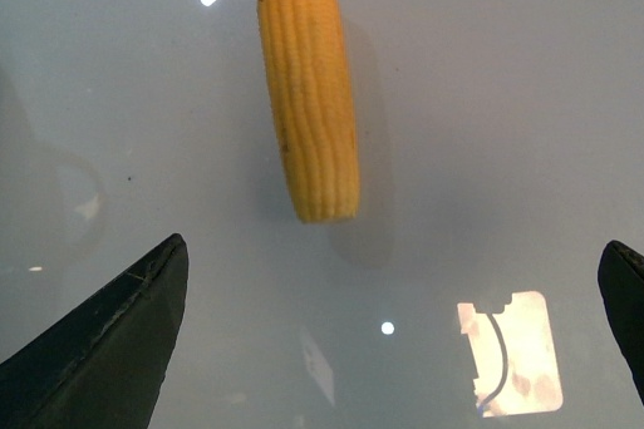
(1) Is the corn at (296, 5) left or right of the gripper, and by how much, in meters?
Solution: Probably 0.040 m to the left.
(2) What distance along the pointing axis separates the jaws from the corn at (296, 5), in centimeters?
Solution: Still 20.9 cm.
